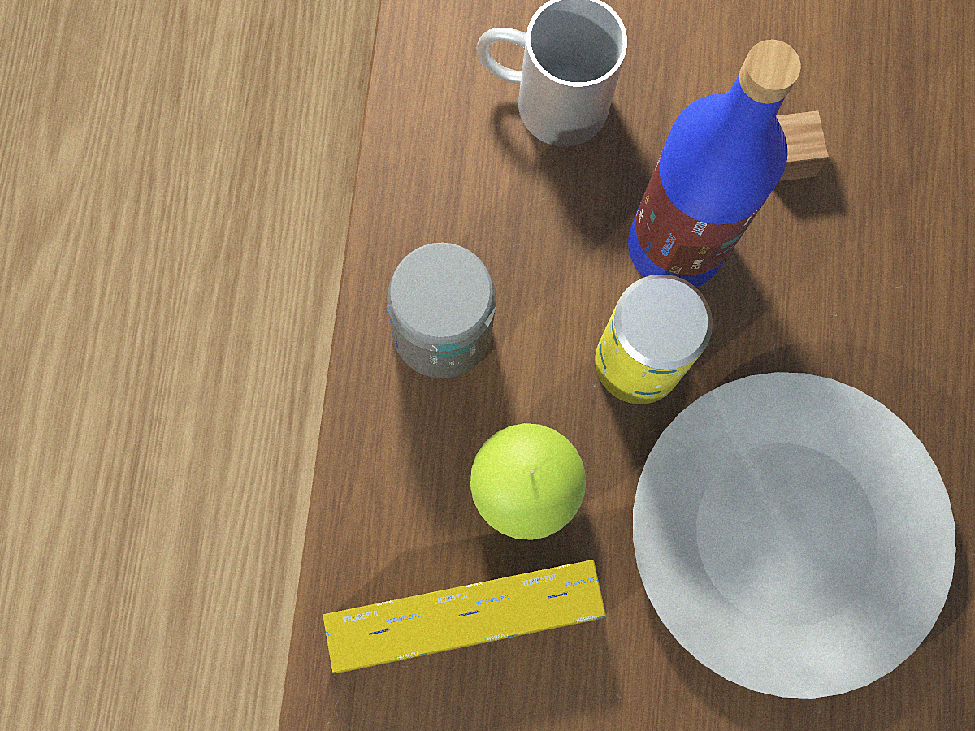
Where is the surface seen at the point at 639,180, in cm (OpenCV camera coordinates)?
(12.0, -14.5, 99.8)

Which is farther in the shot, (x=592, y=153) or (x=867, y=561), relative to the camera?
(x=592, y=153)

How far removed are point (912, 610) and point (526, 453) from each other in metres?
0.302

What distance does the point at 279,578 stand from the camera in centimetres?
172.3

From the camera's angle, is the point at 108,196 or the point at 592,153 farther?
the point at 108,196

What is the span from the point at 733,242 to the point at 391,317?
0.244 m

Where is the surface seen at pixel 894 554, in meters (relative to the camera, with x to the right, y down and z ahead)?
(0.297, 0.138, 0.927)

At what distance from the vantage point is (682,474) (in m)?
0.932

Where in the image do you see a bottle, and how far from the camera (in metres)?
[716, 170], 0.777 metres

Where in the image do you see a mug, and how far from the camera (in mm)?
(567, 55), 1001 mm

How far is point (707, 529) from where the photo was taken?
0.931 metres

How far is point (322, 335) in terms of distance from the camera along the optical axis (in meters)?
1.804

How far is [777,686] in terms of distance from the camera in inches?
35.00

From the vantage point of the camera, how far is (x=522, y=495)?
86.3 centimetres

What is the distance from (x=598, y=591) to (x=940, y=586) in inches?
9.82

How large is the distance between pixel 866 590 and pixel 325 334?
1036mm

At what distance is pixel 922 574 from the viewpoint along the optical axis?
91.6 cm

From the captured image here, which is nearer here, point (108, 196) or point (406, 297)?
point (406, 297)

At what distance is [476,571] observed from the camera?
92.3cm
